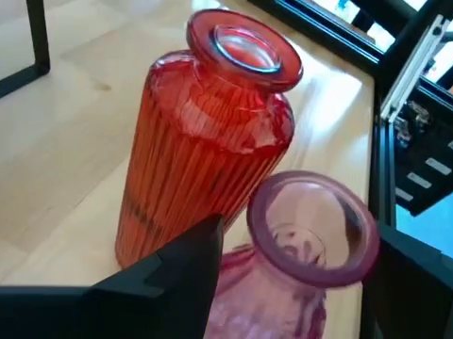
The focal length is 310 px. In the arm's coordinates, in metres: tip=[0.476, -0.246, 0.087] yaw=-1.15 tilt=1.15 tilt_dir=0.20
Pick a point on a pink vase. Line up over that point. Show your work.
Pink vase: pixel (311, 231)
Where the gripper would land: (285, 225)
Error right in the image ≈ -0.005 m, ignoring height (the point only appears right of the landing spot because of the viewpoint)
Error up in the image ≈ -0.015 m
Image right, in the arm's axes = (cos(yaw), sin(yaw)) = (cos(-1.15), sin(-1.15)) = (0.408, -0.913)
Image up, in the arm's axes = (-sin(yaw), cos(yaw)) = (0.913, 0.408)
Move = error right × image right + error up × image up = -0.005 × (0.408, -0.913) + (-0.015) × (0.913, 0.408) = (-0.016, -0.002) m
New position = tip + move = (0.476, -0.246) + (-0.016, -0.002) = (0.460, -0.248) m
Length of the move = √((-0.016)² + (-0.002)²) = 0.016 m
Already lined up (within 0.02 m)? 0.016 < 0.02, so yes
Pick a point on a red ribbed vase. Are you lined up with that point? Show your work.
Red ribbed vase: pixel (204, 150)
Where the gripper would land: (285, 225)
Error right in the image ≈ -0.038 m
Error up in the image ≈ 0.002 m
Image right, in the arm's axes = (cos(yaw), sin(yaw)) = (cos(-1.15), sin(-1.15)) = (0.408, -0.913)
Image up, in the arm's axes = (-sin(yaw), cos(yaw)) = (0.913, 0.408)
Move = error right × image right + error up × image up = -0.038 × (0.408, -0.913) + 0.002 × (0.913, 0.408) = (-0.014, 0.036) m
New position = tip + move = (0.476, -0.246) + (-0.014, 0.036) = (0.462, -0.210) m
Length of the move = √((-0.014)² + 0.036²) = 0.039 m
Lined up (within 0.02 m)? 0.039 ≥ 0.02, so no
